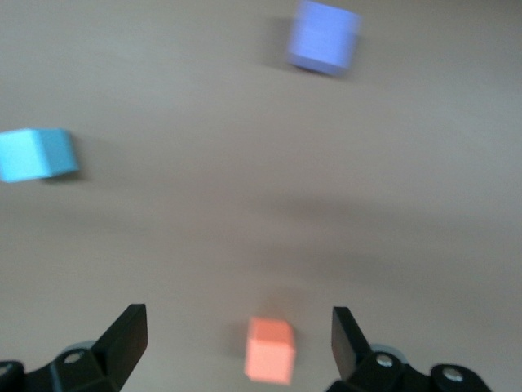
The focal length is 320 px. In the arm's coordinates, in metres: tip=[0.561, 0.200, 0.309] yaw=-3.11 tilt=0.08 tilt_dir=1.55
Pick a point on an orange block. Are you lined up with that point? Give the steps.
Orange block: pixel (271, 347)
Where the gripper would land: (254, 196)
Offset right in the image ≈ 0.021 m
Offset up in the image ≈ -0.218 m
Image right, in the arm's axes = (cos(yaw), sin(yaw)) = (cos(-3.11), sin(-3.11)) = (-1.000, -0.032)
Image up, in the arm's axes = (-sin(yaw), cos(yaw)) = (0.032, -1.000)
Move = offset right * image right + offset up * image up = 0.021 * (-1.000, -0.032) + (-0.218) * (0.032, -1.000) = (-0.028, 0.217) m
Target = tip + move = (0.561, 0.200) + (-0.028, 0.217) = (0.533, 0.417) m
Distance to move = sqrt((-0.028)^2 + 0.217^2) = 0.219 m
Lined up (within 0.02 m)? 0.219 >= 0.02, so no
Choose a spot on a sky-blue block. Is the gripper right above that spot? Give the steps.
Sky-blue block: pixel (33, 154)
Where the gripper would land: (254, 196)
Offset right in the image ≈ -0.277 m
Offset up in the image ≈ 0.071 m
Image right, in the arm's axes = (cos(yaw), sin(yaw)) = (cos(-3.11), sin(-3.11)) = (-1.000, -0.032)
Image up, in the arm's axes = (-sin(yaw), cos(yaw)) = (0.032, -1.000)
Move = offset right * image right + offset up * image up = -0.277 * (-1.000, -0.032) + 0.071 * (0.032, -1.000) = (0.279, -0.062) m
Target = tip + move = (0.561, 0.200) + (0.279, -0.062) = (0.840, 0.138) m
Distance to move = sqrt(0.279^2 + (-0.062)^2) = 0.286 m
Lined up (within 0.02 m)? 0.286 >= 0.02, so no
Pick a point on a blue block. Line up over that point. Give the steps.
Blue block: pixel (321, 45)
Where the gripper would land: (254, 196)
Offset right in the image ≈ 0.084 m
Offset up in the image ≈ 0.193 m
Image right, in the arm's axes = (cos(yaw), sin(yaw)) = (cos(-3.11), sin(-3.11)) = (-1.000, -0.032)
Image up, in the arm's axes = (-sin(yaw), cos(yaw)) = (0.032, -1.000)
Move = offset right * image right + offset up * image up = 0.084 * (-1.000, -0.032) + 0.193 * (0.032, -1.000) = (-0.078, -0.196) m
Target = tip + move = (0.561, 0.200) + (-0.078, -0.196) = (0.483, 0.004) m
Distance to move = sqrt((-0.078)^2 + (-0.196)^2) = 0.211 m
Already lined up (within 0.02 m)? 0.211 >= 0.02, so no
